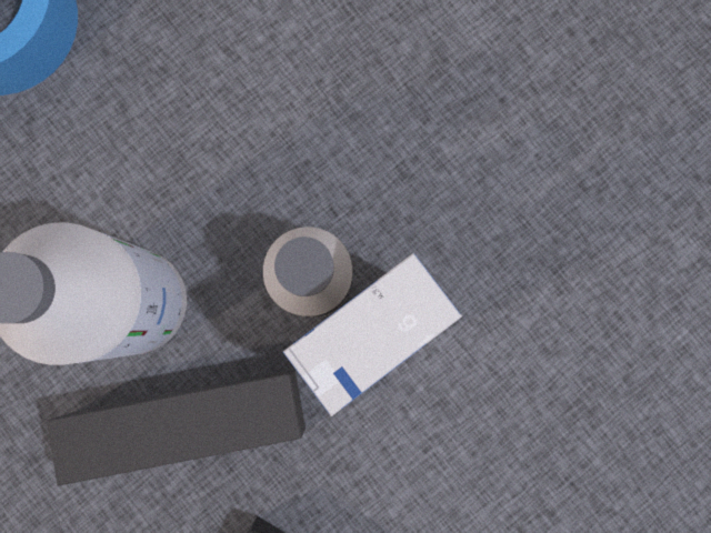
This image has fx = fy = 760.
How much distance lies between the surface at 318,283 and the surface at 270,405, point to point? 106 millimeters.
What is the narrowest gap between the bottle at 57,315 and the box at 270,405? 29 millimeters.
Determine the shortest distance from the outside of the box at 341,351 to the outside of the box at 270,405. 14 millimeters.
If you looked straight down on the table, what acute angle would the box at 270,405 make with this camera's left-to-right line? 11 deg.
